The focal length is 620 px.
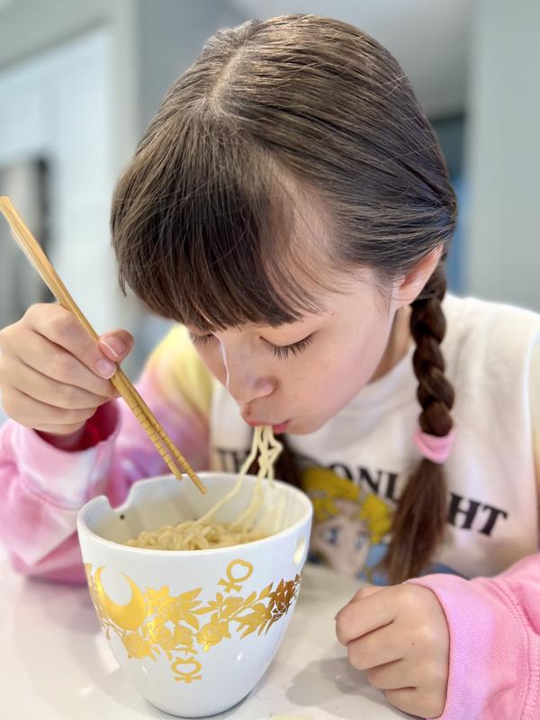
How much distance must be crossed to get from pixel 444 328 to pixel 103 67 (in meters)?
2.39

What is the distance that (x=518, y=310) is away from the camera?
0.66 meters

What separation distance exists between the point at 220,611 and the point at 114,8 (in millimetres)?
2421

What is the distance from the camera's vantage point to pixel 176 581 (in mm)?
387

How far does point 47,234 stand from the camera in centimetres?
280

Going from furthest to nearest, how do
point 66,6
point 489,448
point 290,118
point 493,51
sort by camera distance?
point 66,6 > point 493,51 > point 489,448 > point 290,118

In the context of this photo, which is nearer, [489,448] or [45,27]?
[489,448]

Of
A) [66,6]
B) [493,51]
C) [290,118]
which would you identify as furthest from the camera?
[66,6]

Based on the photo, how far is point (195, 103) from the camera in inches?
18.0

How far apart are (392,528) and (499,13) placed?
1975 mm

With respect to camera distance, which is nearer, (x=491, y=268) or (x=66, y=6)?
(x=491, y=268)

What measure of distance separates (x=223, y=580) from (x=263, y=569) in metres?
0.03

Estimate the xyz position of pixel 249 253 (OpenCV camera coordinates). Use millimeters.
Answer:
(-14, -74, 429)

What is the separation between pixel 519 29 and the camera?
197 cm

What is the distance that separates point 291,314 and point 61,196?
2621 millimetres

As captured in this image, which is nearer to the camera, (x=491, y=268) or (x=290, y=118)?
(x=290, y=118)

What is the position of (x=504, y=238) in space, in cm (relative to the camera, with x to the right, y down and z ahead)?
(76, -39, 200)

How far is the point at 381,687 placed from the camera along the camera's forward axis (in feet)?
1.44

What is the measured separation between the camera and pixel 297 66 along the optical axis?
0.45 m

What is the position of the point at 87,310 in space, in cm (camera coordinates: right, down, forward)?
(-79, -21, 268)

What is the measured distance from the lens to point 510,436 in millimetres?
621

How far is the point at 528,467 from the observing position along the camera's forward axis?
613 millimetres

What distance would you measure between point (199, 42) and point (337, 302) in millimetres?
2399
